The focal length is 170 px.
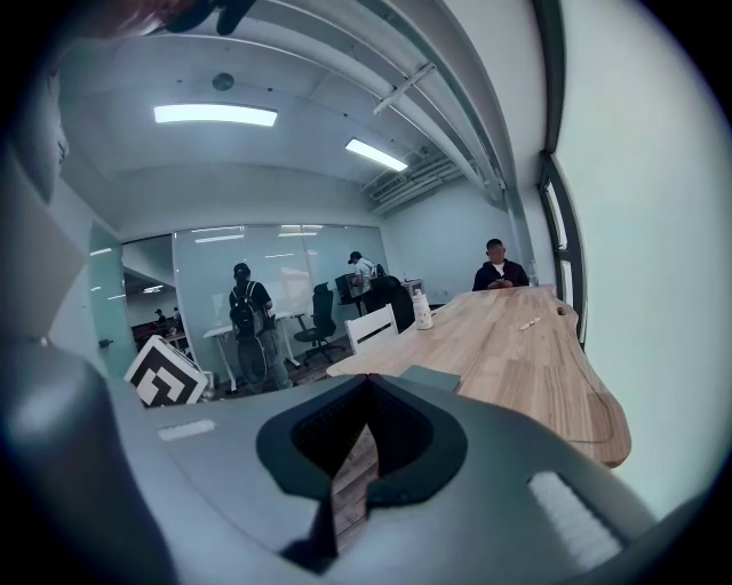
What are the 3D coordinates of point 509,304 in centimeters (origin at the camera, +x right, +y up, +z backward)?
(77.6, -8.1, -79.1)

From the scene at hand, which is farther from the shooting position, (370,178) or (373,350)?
(370,178)

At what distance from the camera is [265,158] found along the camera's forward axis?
2.193 meters

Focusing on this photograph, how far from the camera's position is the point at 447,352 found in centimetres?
52.2

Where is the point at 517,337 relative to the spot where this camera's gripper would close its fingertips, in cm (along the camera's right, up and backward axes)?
(50.5, -10.7, -35.2)

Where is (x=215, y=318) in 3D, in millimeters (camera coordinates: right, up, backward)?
(-2263, -420, -2032)

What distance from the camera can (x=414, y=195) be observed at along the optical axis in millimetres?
3444

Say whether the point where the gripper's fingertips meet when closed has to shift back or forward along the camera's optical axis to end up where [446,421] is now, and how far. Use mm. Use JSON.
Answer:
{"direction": "back", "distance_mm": 53}

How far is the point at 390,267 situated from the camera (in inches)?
179.37

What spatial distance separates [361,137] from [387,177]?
1.339 meters

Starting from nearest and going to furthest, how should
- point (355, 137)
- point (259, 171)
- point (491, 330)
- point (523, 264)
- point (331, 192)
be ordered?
point (491, 330) < point (355, 137) < point (523, 264) < point (259, 171) < point (331, 192)

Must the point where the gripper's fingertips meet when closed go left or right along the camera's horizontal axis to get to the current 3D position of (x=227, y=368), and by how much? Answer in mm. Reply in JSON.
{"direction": "left", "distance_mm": 1889}

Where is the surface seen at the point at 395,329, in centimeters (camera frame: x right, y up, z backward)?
(16.9, -25.4, -107.2)

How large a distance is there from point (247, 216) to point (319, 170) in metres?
1.650

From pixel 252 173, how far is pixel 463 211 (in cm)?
400.5

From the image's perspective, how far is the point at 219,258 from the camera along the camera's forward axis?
2.112 meters

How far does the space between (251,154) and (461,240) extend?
4078 millimetres

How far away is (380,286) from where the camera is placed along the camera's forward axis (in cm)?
158.4

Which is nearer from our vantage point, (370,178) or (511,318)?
(511,318)

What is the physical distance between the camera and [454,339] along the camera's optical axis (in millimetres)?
598

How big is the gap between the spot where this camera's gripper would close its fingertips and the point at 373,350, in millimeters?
620

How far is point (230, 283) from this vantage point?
2.214 metres

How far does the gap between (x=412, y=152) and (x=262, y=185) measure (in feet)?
8.960

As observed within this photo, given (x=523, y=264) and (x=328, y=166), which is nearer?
(x=523, y=264)

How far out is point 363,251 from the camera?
4011 mm

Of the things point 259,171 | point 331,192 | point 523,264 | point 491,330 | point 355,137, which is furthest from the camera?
point 331,192

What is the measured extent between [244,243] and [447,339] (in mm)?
3053
